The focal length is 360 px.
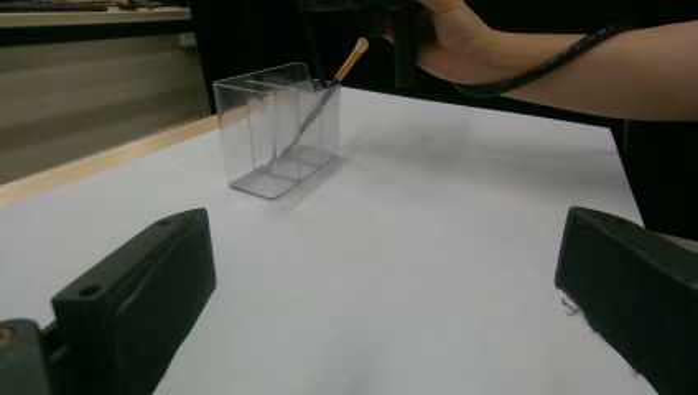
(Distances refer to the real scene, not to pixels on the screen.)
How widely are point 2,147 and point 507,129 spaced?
153.0cm

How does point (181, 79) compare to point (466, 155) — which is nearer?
point (466, 155)

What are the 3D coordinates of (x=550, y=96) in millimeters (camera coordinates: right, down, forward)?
(202, -102, 357)

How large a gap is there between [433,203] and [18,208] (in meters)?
0.367

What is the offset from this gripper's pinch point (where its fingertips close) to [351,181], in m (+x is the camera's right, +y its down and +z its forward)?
(-0.008, -0.024, 0.260)

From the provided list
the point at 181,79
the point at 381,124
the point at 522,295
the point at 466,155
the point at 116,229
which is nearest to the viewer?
the point at 522,295

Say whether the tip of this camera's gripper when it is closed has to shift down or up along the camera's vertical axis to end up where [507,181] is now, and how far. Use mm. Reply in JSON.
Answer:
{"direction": "up", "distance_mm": 25}

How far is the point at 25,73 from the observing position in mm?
1180

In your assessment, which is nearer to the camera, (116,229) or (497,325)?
(497,325)

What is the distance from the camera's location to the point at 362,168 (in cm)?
40.3

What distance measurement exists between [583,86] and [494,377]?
0.292m

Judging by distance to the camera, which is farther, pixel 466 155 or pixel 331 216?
pixel 466 155

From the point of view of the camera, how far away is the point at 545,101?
1.194 feet

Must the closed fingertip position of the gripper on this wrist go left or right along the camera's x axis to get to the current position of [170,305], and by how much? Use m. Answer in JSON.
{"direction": "left", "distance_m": 0.044}

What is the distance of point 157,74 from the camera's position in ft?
5.202

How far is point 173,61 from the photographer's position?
1637mm

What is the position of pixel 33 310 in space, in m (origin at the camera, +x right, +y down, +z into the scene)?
(-0.188, 0.067, 0.212)

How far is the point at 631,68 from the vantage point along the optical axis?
1.049 feet

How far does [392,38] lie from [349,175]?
157mm

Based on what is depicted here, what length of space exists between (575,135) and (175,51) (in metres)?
1.685

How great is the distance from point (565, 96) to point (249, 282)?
34.1cm

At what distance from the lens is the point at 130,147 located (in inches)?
18.59

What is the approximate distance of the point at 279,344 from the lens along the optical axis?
199 millimetres

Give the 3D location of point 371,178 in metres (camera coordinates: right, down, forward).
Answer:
(0.023, -0.021, 0.383)

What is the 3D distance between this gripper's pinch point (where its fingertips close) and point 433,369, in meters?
0.119

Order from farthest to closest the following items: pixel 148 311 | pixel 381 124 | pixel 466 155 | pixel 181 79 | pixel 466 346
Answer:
pixel 181 79 → pixel 381 124 → pixel 466 155 → pixel 466 346 → pixel 148 311

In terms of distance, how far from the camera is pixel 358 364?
0.625ft
